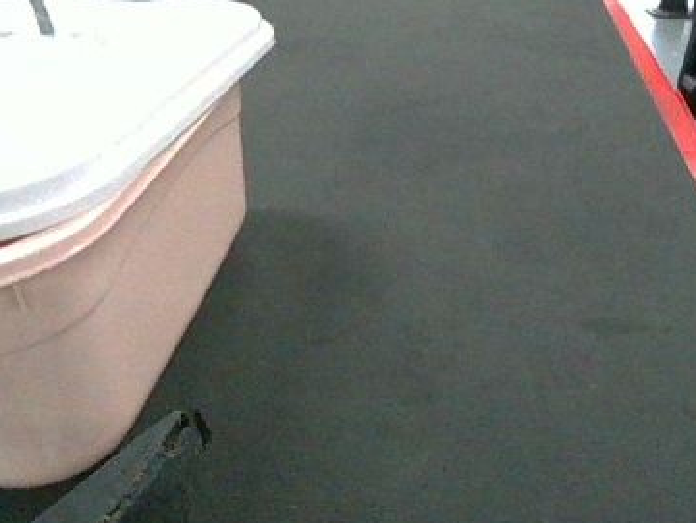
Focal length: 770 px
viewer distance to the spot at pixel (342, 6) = 1.198 metres
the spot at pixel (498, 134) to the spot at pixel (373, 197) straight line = 0.180 metres
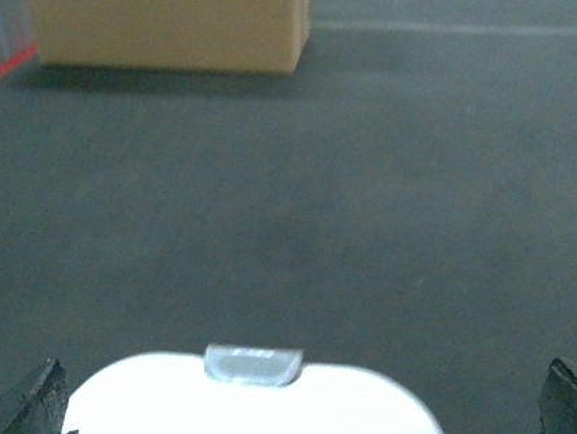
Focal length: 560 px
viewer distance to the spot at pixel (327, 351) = 0.405 metres
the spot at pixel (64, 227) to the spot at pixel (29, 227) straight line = 0.035 metres
